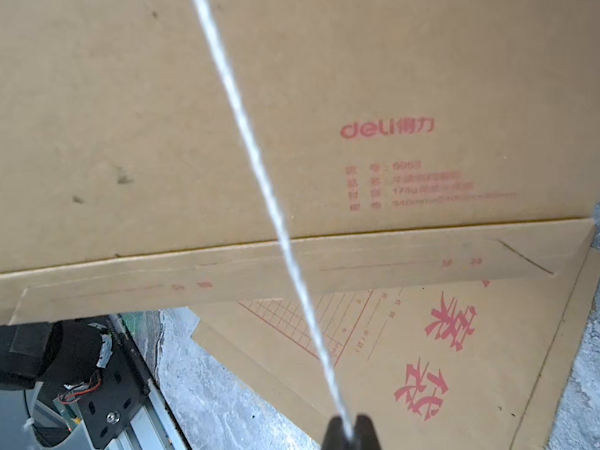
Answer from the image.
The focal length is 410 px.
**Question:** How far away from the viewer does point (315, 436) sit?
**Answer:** About 36.8 cm

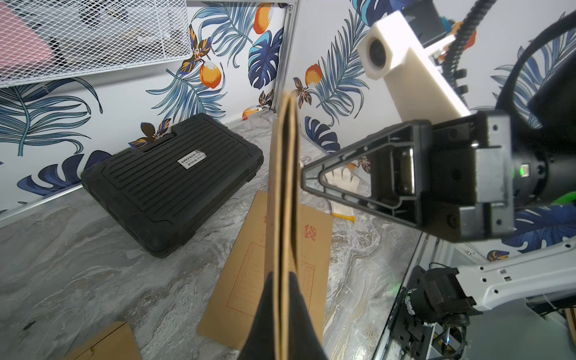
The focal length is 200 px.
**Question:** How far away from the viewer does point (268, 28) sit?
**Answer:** About 69.7 cm

